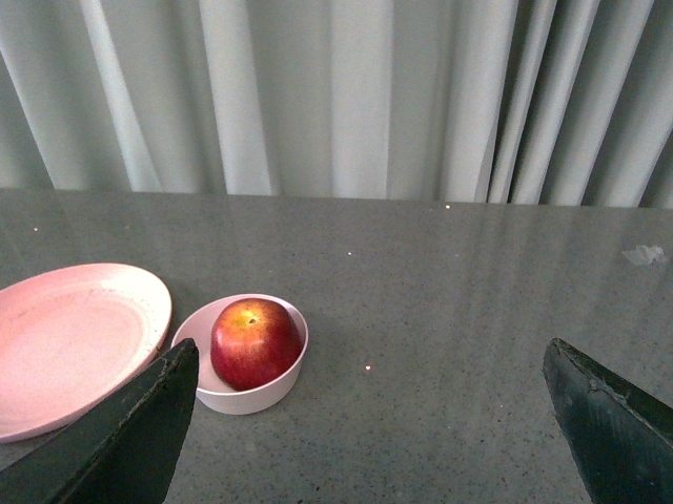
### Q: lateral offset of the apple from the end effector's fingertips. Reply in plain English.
To line the gripper up with the apple, it needs to move 2.9 inches left.

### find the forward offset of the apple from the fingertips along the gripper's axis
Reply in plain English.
Along the gripper's pointing direction, the apple lies ahead of the fingertips by 7.3 inches.

